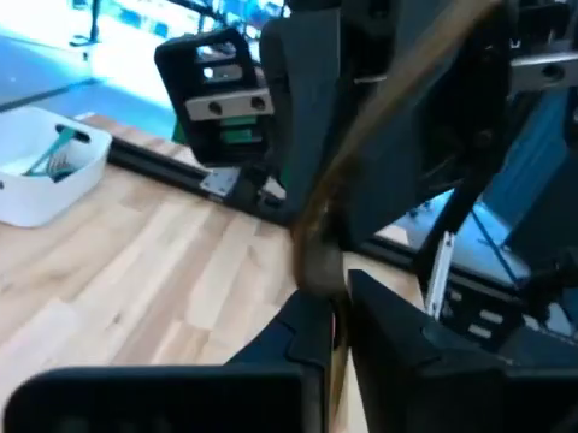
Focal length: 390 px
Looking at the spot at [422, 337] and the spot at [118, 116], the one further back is the spot at [118, 116].
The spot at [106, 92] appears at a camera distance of 339 cm.
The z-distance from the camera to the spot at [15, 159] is 61 cm.
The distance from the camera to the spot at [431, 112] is 11 cm.
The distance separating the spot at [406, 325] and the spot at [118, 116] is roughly 335 cm.
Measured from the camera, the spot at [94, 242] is 54 cm away.
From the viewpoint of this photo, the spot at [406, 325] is 7 cm away.
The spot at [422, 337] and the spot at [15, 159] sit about 71 cm from each other.
